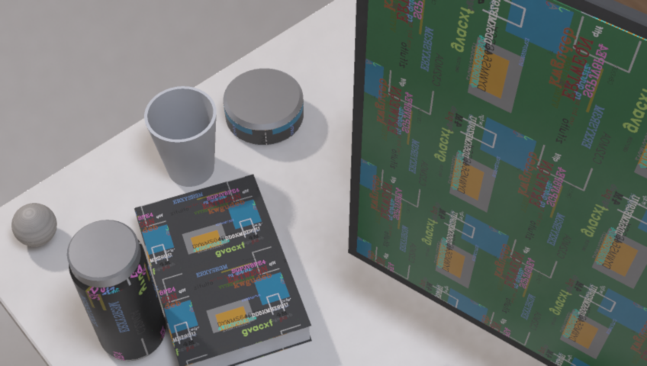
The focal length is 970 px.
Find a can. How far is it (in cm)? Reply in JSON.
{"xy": [263, 106], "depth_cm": 101.2}
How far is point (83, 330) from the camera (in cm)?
90.2
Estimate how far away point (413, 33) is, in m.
0.585
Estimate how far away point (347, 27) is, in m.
1.125
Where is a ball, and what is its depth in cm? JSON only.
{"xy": [33, 224], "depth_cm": 92.4}
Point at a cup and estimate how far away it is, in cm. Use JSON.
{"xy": [182, 123], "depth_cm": 99.0}
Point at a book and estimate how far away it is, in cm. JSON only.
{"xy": [222, 275], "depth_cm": 89.9}
